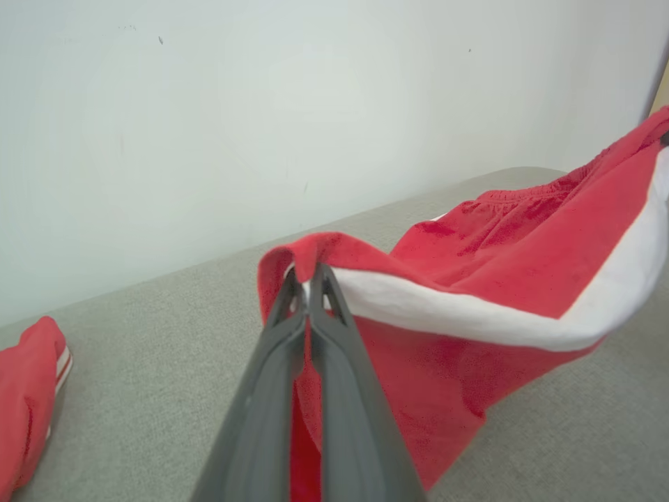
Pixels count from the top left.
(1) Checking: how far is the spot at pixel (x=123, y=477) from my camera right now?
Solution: approximately 178 mm
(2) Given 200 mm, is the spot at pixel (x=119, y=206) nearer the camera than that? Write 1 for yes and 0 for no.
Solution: 0
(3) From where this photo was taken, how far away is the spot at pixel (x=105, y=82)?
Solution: approximately 379 mm
